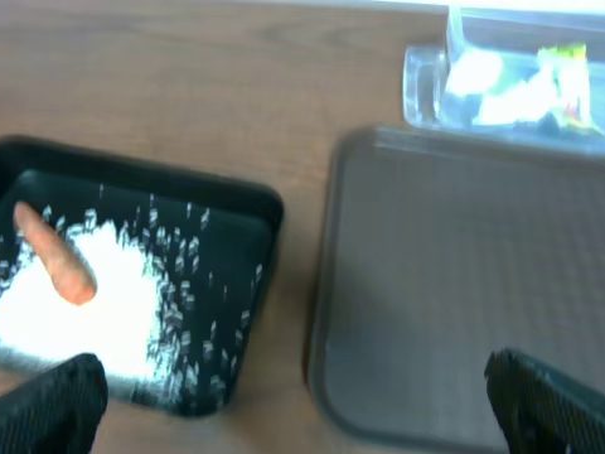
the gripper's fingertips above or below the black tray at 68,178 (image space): below
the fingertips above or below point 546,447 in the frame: above
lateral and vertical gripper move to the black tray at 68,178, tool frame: 214 millimetres left, then 56 millimetres down
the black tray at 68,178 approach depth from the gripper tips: 295 millimetres
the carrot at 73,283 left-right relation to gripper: left
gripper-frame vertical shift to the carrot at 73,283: 97 millimetres down
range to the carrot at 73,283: 300 millimetres
